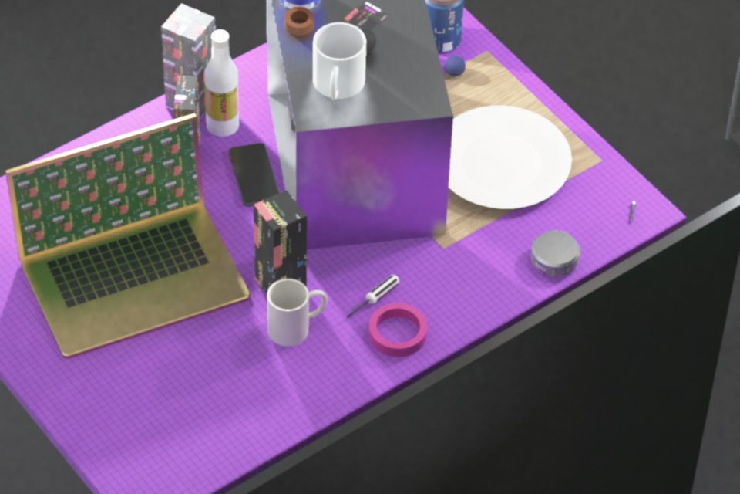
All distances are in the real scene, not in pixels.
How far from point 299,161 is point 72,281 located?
46.1 cm

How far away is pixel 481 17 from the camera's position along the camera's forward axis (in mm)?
6441

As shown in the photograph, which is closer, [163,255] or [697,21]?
[163,255]

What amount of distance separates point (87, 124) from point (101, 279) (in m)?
1.579

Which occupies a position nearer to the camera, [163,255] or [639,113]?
[163,255]

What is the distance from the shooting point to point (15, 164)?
6.100 meters

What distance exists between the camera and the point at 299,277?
462.7 cm

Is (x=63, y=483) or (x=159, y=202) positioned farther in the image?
(x=63, y=483)

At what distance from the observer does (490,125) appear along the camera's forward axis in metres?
4.915

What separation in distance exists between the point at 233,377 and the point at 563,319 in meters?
0.572

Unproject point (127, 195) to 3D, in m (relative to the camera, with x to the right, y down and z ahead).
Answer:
(-0.426, -0.090, 4.680)

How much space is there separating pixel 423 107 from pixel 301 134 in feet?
0.704

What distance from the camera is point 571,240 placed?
4707mm

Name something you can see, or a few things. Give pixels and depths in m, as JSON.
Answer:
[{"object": "card", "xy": [365, 16], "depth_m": 4.664}, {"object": "screwdriver", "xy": [379, 292], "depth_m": 4.641}]

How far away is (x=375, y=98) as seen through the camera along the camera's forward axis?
4.539 metres

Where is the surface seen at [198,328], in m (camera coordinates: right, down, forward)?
(-0.297, 0.141, 4.605)

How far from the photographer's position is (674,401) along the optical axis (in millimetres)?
4958

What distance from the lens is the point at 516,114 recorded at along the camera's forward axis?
4923mm
